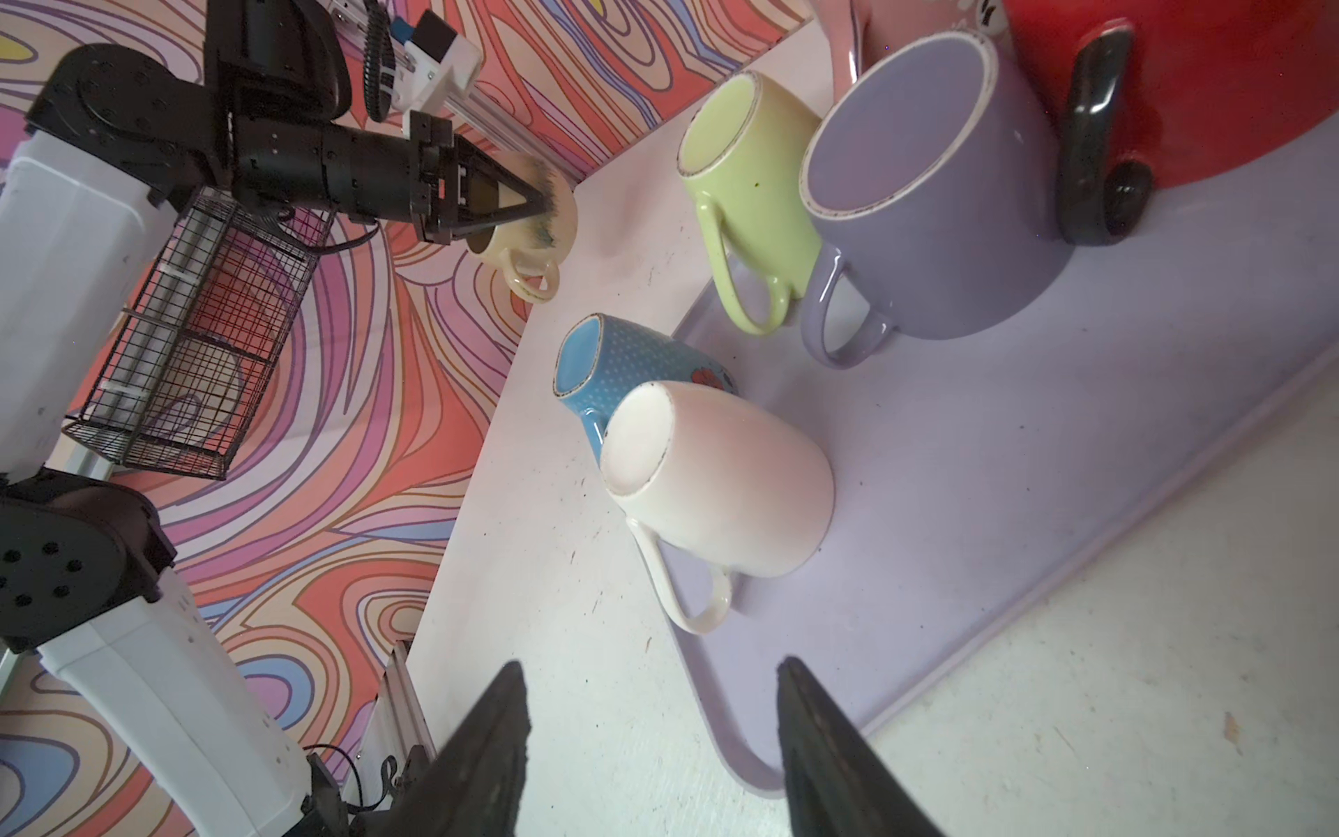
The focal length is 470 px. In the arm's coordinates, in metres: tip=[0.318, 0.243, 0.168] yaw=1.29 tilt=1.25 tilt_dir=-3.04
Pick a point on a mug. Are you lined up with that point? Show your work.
Mug: pixel (542, 224)
Where the gripper would land, going straight down: (936, 718)
Gap right in the picture ≈ -0.161 m
Gap up in the picture ≈ 0.356 m
Picture right, in the arm's axes = (cos(yaw), sin(yaw)) = (cos(1.29), sin(1.29)) = (0.277, 0.961)
Picture up, in the arm's axes = (-sin(yaw), cos(yaw)) = (-0.961, 0.277)
Move = gap right * picture right + gap up * picture up = -0.161 * (0.277, 0.961) + 0.356 * (-0.961, 0.277) = (-0.387, -0.056) m
Target = tip + move = (0.318, 0.243) + (-0.387, -0.056) = (-0.069, 0.187) m
Length of the move = sqrt((-0.387)^2 + (-0.056)^2) = 0.391 m
Lined up (within 0.02 m)? 0.391 >= 0.02, so no
